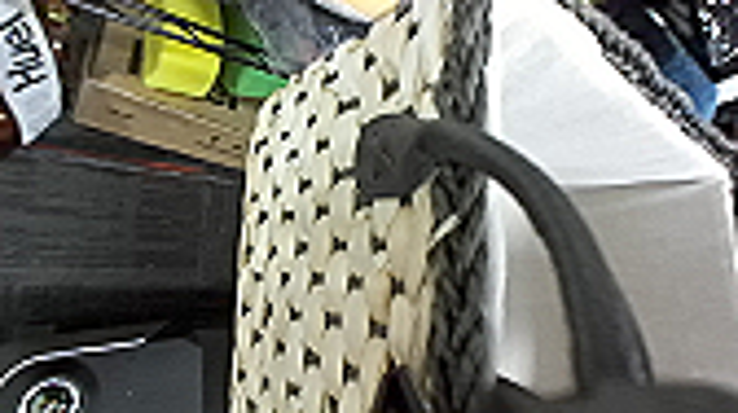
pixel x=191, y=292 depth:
84.9 cm
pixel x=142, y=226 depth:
79.8 cm
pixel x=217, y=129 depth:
74.6 cm
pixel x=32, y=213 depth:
70.4 cm
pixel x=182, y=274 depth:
84.6 cm
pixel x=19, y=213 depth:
69.2 cm
